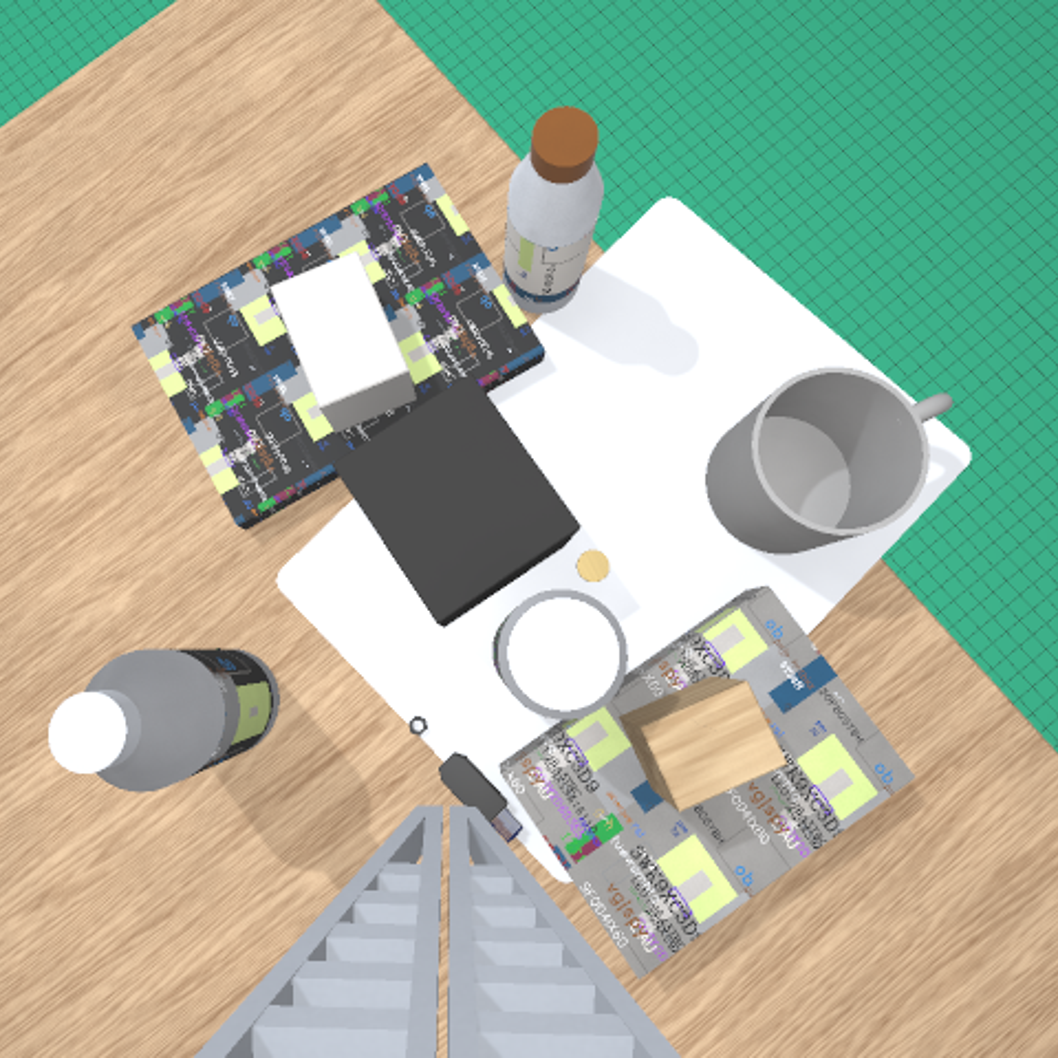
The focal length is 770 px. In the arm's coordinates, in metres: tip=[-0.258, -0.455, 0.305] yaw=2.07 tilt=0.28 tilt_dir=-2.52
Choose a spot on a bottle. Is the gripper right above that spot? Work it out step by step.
Bottle: at (166, 715)
Going straight down, the gripper lands at: (469, 690)
Gap right in the picture ≈ -0.123 m
Gap up in the picture ≈ -0.005 m
Picture right, in the arm's axes = (cos(yaw), sin(yaw)) = (cos(2.07), sin(2.07)) = (-0.479, 0.878)
Picture up, in the arm's axes = (-sin(yaw), cos(yaw)) = (-0.878, -0.479)
Move = gap right × picture right + gap up × picture up = -0.123 × (-0.479, 0.878) + (-0.005) × (-0.878, -0.479) = (0.063, -0.106) m
New position = tip + move = (-0.258, -0.455) + (0.063, -0.106) = (-0.195, -0.561) m
Distance to move = √(0.063² + (-0.106)²) = 0.123 m
Lined up (within 0.02 m)? 0.123 ≥ 0.02, so no
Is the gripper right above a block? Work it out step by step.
Block: at (702, 741)
Going straight down, the gripper lands at: (469, 690)
Gap right in the picture ≈ 0.106 m
Gap up in the picture ≈ -0.015 m
Picture right, in the arm's axes = (cos(yaw), sin(yaw)) = (cos(2.07), sin(2.07)) = (-0.479, 0.878)
Picture up, in the arm's axes = (-sin(yaw), cos(yaw)) = (-0.878, -0.479)
Move = gap right × picture right + gap up × picture up = 0.106 × (-0.479, 0.878) + (-0.015) × (-0.878, -0.479) = (-0.038, 0.100) m
New position = tip + move = (-0.258, -0.455) + (-0.038, 0.100) = (-0.296, -0.355) m
Distance to move = √((-0.038)² + 0.100²) = 0.107 m
Lined up (within 0.02 m)? 0.107 ≥ 0.02, so no
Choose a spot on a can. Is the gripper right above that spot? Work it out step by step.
Can: at (560, 653)
Going straight down, the gripper lands at: (469, 690)
Gap right in the picture ≈ 0.038 m
Gap up in the picture ≈ 0.022 m
Picture right, in the arm's axes = (cos(yaw), sin(yaw)) = (cos(2.07), sin(2.07)) = (-0.479, 0.878)
Picture up, in the arm's axes = (-sin(yaw), cos(yaw)) = (-0.878, -0.479)
Move = gap right × picture right + gap up × picture up = 0.038 × (-0.479, 0.878) + 0.022 × (-0.878, -0.479) = (-0.038, 0.023) m
New position = tip + move = (-0.258, -0.455) + (-0.038, 0.023) = (-0.296, -0.432) m
Distance to move = √((-0.038)² + 0.023²) = 0.044 m
Lined up (within 0.02 m)? 0.044 ≥ 0.02, so no
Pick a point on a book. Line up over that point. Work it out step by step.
Book: at (730, 836)
Going straight down, the gripper lands at: (469, 690)
Gap right in the picture ≈ 0.134 m
Gap up in the picture ≈ -0.068 m
Picture right, in the arm's axes = (cos(yaw), sin(yaw)) = (cos(2.07), sin(2.07)) = (-0.479, 0.878)
Picture up, in the arm's axes = (-sin(yaw), cos(yaw)) = (-0.878, -0.479)
Move = gap right × picture right + gap up × picture up = 0.134 × (-0.479, 0.878) + (-0.068) × (-0.878, -0.479) = (-0.004, 0.150) m
New position = tip + move = (-0.258, -0.455) + (-0.004, 0.150) = (-0.262, -0.305) m
Distance to move = √((-0.004)² + 0.150²) = 0.150 m
Already lined up (within 0.02 m)? 0.150 ≥ 0.02, so no
